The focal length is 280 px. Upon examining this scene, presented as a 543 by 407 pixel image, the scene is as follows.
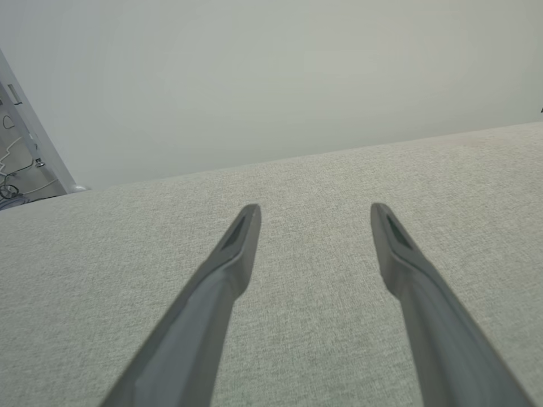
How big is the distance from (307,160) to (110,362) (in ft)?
0.92

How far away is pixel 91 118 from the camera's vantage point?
1.807 ft

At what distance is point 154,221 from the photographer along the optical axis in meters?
0.28

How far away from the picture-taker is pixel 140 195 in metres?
0.34

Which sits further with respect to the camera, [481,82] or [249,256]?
[481,82]

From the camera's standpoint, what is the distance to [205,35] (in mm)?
480

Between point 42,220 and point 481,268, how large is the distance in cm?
42.7

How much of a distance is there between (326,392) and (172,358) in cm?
11.8

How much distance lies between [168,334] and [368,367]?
0.13 m

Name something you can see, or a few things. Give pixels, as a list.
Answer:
- metal frame leg (10,102)

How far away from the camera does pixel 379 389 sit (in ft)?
0.46

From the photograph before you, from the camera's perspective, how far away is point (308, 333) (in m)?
0.17

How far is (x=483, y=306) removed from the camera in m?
0.16

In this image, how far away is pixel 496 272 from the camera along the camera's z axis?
0.18 meters

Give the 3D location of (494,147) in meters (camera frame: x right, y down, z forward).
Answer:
(0.296, -0.074, 0.327)

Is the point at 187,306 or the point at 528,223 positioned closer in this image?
the point at 187,306

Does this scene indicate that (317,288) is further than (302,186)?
No

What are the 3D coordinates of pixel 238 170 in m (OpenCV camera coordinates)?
(-0.041, -0.043, 0.360)
